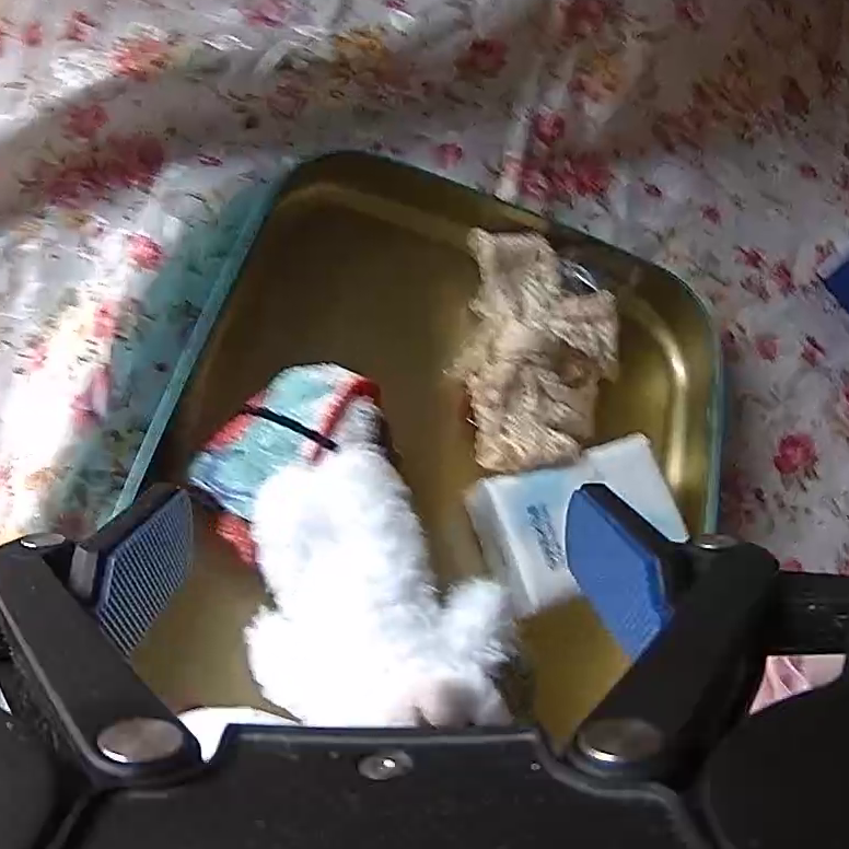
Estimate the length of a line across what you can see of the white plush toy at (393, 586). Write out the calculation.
Real span: about 6.1 cm
Endpoints: (268, 586), (500, 586)
Span in pixels = 500 - 268 = 232 px
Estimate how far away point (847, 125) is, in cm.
42.3
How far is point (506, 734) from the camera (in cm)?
6.2
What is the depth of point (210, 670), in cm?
23.8
